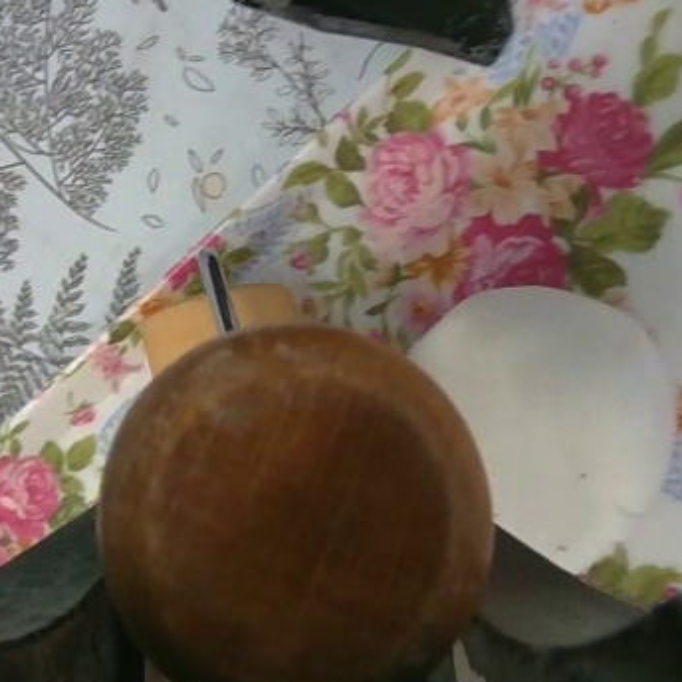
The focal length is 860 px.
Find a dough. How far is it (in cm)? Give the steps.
Location: (540, 359)
Edge pixels: (500, 289), (626, 530)
Apparent span = √((626 - 500)² + (530 - 289)²) = 272 px
Actual span ≈ 6.7 cm
Distance = focal length · actual span / apparent span = 860 · 6.7 / 272 = 21.2 cm
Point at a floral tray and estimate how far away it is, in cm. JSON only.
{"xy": [667, 171], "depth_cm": 21.3}
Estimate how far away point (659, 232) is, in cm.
21.3
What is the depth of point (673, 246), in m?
0.212
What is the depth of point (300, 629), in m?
0.070
